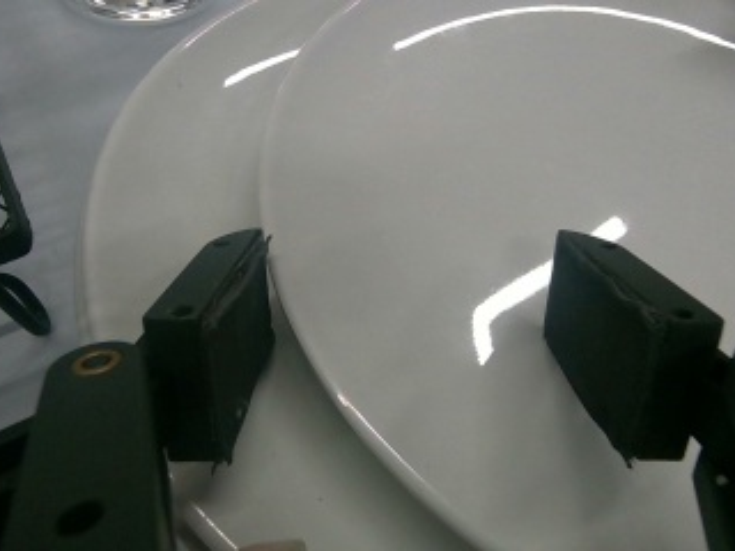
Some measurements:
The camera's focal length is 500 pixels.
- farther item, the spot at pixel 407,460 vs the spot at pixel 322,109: the spot at pixel 322,109
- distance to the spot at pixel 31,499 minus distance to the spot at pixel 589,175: -4.2 inches
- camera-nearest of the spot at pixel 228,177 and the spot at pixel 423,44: the spot at pixel 228,177
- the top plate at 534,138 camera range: 6.1 inches
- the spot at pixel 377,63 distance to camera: 6.3 inches
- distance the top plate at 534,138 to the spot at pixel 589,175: 0.8 inches
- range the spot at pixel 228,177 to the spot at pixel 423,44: 3.7 inches
